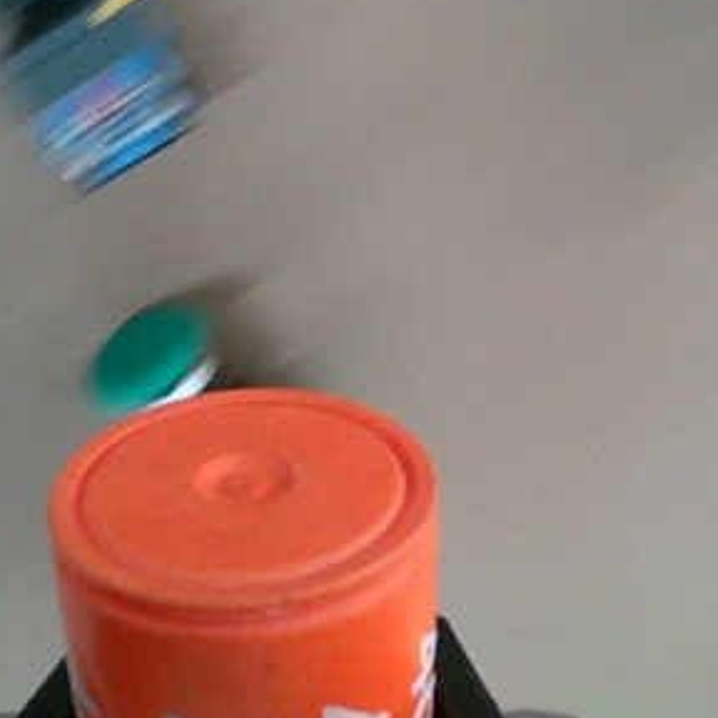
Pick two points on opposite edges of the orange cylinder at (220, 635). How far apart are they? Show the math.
True size: about 4.3 cm
Edges: (68, 635), (435, 635)
Size in the image = 435 - 68 = 367 px
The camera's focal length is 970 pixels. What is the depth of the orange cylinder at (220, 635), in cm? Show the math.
Depth = focal length * true size / size in the image = 970 * 4.3 / 367 = 11.4 cm
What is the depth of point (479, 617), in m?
0.389
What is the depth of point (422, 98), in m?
0.274
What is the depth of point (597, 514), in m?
0.366
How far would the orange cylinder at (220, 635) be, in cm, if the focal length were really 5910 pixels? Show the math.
Depth = focal length * true size / size in the image = 5910 * 4.3 / 367 = 69.2 cm
